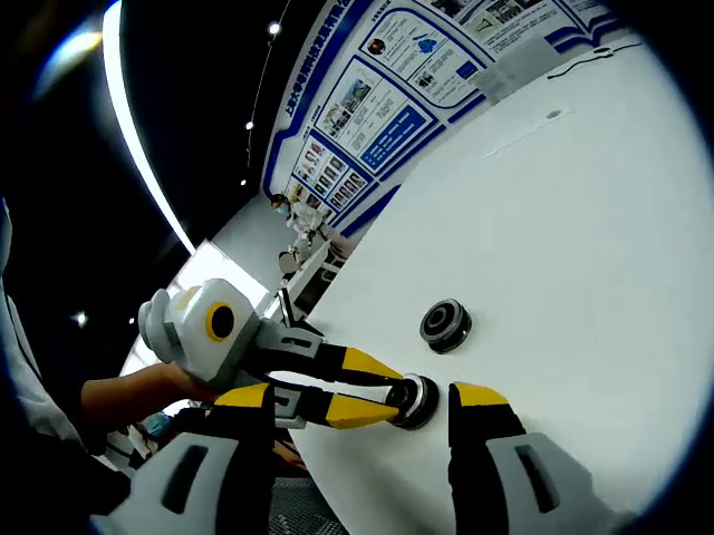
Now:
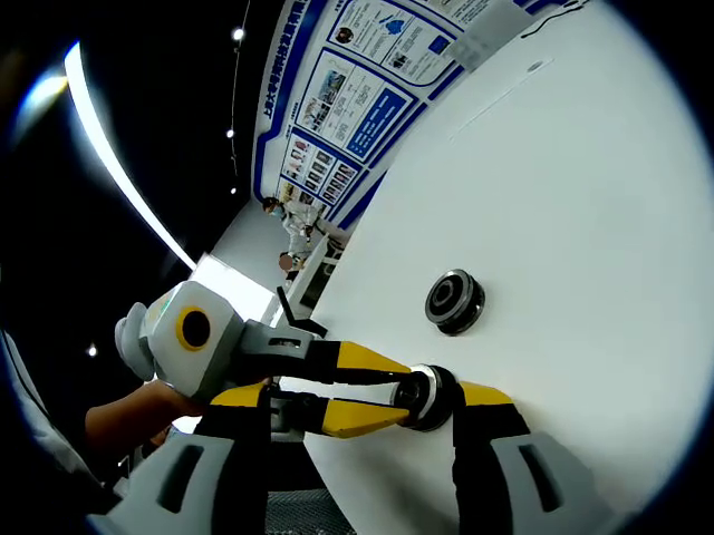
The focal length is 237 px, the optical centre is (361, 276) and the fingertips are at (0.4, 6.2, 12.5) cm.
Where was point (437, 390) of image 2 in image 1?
[423, 396]
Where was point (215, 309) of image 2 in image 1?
[240, 306]
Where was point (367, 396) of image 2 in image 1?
[364, 394]
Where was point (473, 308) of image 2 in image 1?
[460, 333]
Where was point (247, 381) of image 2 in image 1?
[258, 373]
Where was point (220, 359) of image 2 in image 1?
[237, 351]
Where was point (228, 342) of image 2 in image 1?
[245, 336]
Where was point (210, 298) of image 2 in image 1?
[236, 295]
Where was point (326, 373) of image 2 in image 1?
[331, 372]
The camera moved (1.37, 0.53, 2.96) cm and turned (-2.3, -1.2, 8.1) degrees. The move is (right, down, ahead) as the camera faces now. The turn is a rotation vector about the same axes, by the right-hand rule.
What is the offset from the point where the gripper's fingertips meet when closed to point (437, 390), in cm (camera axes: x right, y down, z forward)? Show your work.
Same point in image 1: (423, 396)
Lens distortion: too large to triangulate
Depth by eye ≈ 11.4 cm
Right of the camera ≈ 4.2 cm
Down from the camera ≈ 6.3 cm
From the fingertips = (right, down, depth) − fingertips = (4.2, 6.3, 11.4) − (0.4, 6.2, 12.5) = (3.8, 0.1, -1.1) cm
Between the fingers? maybe
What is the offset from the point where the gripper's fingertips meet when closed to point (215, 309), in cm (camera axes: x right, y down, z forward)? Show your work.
Same point in image 1: (240, 306)
Lens distortion: too large to triangulate
Depth by eye ≈ 13.6 cm
Right of the camera ≈ -9.8 cm
Down from the camera ≈ 2.2 cm
From the fingertips = (right, down, depth) − fingertips = (-9.8, 2.2, 13.6) − (0.4, 6.2, 12.5) = (-10.2, -4.0, 1.1) cm
Between the fingers? no
